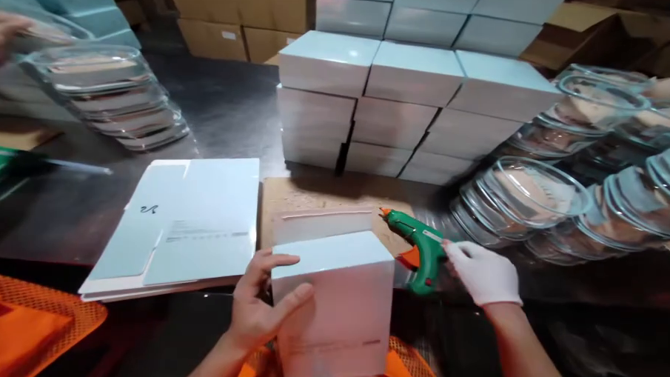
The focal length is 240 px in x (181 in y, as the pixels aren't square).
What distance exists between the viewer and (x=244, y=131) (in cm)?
59.0

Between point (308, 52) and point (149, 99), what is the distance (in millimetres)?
346

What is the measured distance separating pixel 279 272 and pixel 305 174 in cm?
32.7

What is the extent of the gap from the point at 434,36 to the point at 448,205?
1.368 feet

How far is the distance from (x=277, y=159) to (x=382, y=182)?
25.6cm

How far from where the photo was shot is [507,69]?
1.157ft

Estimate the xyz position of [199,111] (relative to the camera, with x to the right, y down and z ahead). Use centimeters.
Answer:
(-37.1, -28.0, 62.8)

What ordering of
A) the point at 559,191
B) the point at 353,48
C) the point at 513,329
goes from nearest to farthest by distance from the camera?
the point at 513,329 < the point at 353,48 < the point at 559,191

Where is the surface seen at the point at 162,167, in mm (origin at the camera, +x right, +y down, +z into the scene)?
(-301, -50, 408)

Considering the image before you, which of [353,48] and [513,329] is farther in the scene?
[353,48]

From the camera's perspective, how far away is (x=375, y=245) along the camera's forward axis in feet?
1.050

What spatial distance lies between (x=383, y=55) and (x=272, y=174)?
350 mm

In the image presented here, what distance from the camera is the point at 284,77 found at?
32.3cm

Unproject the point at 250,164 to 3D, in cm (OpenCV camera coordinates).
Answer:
(-16.0, -6.2, 44.0)

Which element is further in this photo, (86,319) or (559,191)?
(86,319)

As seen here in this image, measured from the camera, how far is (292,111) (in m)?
0.387

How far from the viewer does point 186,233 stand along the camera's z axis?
1.117 ft

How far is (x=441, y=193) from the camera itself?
0.515 metres

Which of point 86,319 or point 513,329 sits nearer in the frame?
point 513,329

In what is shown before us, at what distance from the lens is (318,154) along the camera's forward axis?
1.612ft

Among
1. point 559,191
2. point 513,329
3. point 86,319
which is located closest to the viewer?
point 513,329

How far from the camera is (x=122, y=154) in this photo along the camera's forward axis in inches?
23.05

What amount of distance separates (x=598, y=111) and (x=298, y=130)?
1.504 ft
